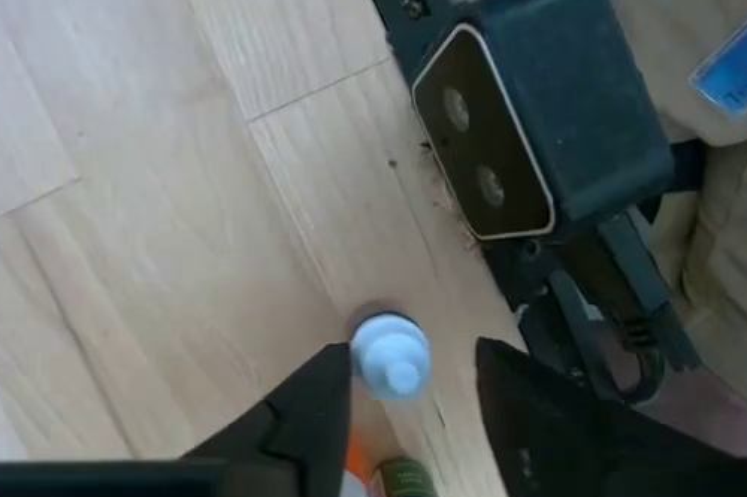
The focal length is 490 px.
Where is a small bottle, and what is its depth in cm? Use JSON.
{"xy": [389, 339], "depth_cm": 10.2}
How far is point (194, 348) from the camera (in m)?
0.133
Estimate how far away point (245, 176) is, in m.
0.131
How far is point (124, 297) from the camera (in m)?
0.131
